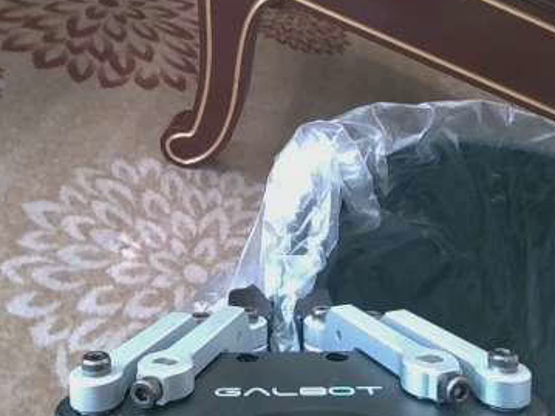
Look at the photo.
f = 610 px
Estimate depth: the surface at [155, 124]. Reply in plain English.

The depth of the surface at [155, 124] is 93.2cm.

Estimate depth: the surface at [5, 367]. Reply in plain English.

The depth of the surface at [5, 367] is 59.2cm.

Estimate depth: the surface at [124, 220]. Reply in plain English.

The depth of the surface at [124, 220] is 77.9cm.

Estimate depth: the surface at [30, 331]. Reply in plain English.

The depth of the surface at [30, 331] is 62.8cm.

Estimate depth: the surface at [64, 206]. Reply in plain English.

The depth of the surface at [64, 206] is 75.6cm.

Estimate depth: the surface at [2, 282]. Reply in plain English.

The depth of the surface at [2, 282] is 65.2cm.

